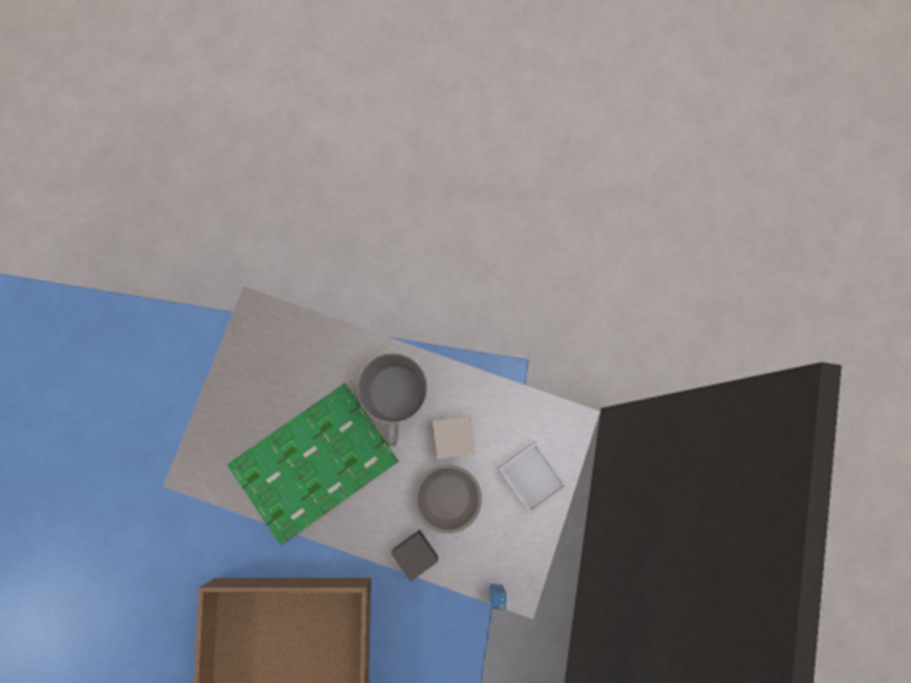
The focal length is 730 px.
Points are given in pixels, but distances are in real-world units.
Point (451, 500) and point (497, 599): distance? 14 centimeters.
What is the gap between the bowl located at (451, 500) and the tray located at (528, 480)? 3 centimeters.
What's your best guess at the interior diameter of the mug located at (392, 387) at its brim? 8 centimeters.
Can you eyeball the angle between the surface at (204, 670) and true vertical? 2°.
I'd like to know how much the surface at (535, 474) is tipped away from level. 0°.
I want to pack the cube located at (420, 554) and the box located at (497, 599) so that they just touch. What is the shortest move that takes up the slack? 7 centimeters.
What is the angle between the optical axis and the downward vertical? 8°.
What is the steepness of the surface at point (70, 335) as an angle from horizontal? 0°.
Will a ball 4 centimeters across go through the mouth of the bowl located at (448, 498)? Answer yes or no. Yes.
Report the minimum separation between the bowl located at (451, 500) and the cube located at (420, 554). 1 centimeter.
